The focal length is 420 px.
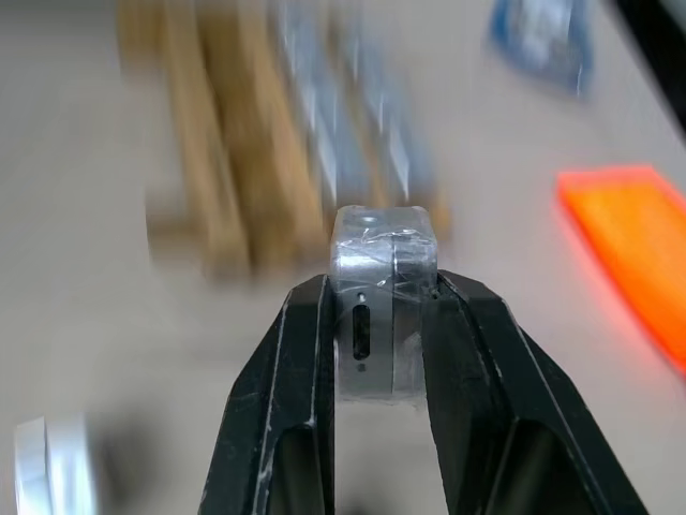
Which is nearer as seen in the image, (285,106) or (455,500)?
(455,500)

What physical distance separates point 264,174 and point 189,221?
4.8 centimetres

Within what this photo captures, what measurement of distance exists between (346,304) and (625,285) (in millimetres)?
297

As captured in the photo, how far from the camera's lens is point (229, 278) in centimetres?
22.0

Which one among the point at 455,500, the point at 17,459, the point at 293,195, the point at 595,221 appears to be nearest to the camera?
the point at 455,500

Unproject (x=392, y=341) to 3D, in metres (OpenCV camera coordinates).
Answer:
(0.012, 0.019, 0.095)

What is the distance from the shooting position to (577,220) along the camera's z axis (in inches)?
13.19

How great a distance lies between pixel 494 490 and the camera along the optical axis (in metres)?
0.06

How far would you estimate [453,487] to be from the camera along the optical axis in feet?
0.23

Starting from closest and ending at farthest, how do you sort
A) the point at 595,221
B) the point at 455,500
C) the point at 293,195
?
the point at 455,500
the point at 293,195
the point at 595,221

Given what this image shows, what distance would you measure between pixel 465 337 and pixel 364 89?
0.774ft

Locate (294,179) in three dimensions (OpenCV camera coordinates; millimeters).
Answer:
(-23, -41, 224)

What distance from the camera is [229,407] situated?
62 millimetres

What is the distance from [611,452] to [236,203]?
0.587 feet

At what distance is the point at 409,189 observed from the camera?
0.795 ft

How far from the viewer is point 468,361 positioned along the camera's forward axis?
2.58 inches

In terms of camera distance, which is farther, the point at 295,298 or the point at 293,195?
the point at 293,195

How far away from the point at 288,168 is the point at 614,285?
26.8 cm

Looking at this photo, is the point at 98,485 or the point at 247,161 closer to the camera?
the point at 98,485

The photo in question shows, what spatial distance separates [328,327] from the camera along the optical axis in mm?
77

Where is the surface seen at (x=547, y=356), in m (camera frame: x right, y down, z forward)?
(0.032, 0.015, 0.065)

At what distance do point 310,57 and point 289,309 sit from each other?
23.1 centimetres

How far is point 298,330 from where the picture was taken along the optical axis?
0.235 feet
